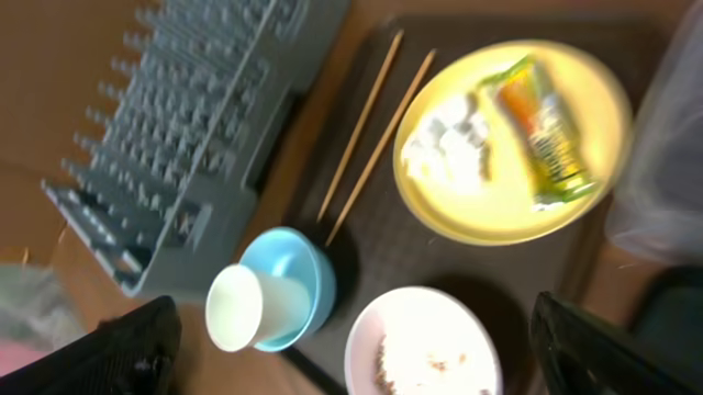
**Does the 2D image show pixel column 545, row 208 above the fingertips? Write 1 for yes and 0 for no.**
1.

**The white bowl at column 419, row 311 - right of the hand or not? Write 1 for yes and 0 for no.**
1

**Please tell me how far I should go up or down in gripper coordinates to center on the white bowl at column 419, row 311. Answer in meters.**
The up/down move of the end effector in its own frame that lines it up with the white bowl at column 419, row 311 is 0.144 m down.

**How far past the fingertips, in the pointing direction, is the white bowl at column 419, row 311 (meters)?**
0.164 m forward.

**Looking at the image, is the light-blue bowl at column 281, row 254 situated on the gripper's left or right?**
Left, no doubt.

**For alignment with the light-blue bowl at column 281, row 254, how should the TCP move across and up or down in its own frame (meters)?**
It's 0.075 m left and 0.150 m down in the gripper's frame.

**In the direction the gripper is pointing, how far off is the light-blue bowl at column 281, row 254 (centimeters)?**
25.9 cm more.

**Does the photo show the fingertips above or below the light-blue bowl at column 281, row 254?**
The fingertips appear below the light-blue bowl at column 281, row 254 in the photo.

